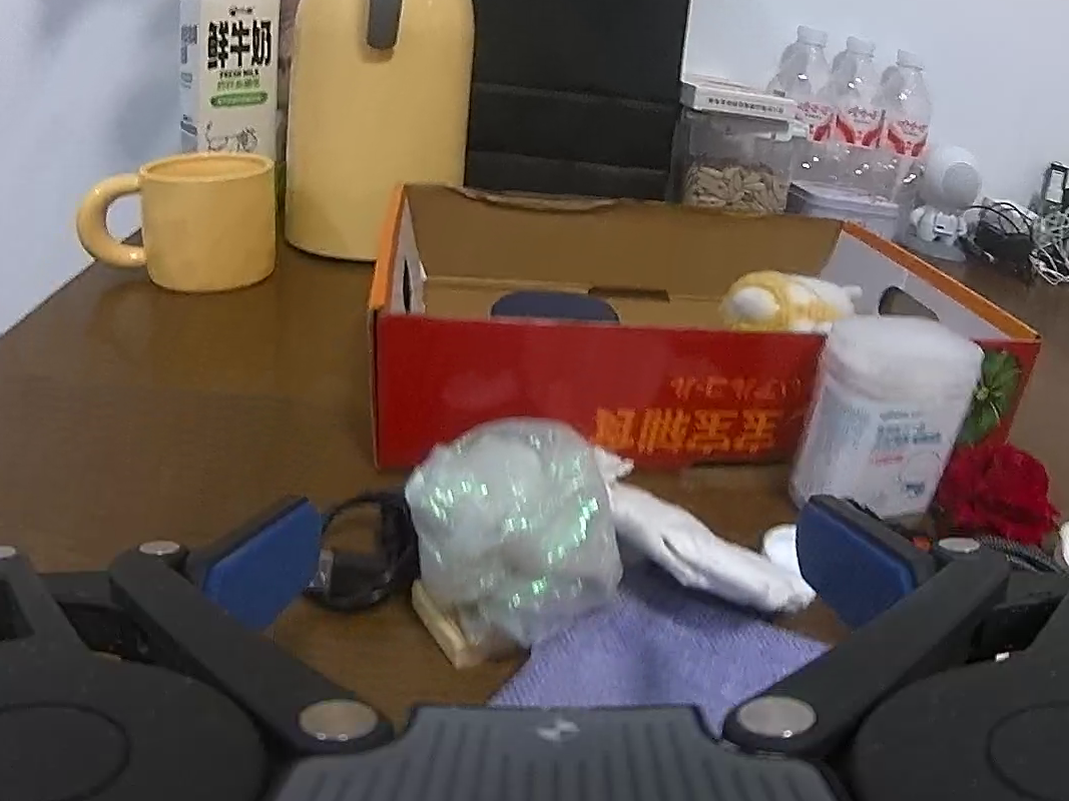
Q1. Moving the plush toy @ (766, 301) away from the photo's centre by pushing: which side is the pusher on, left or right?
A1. left

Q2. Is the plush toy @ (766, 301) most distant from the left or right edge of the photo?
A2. left

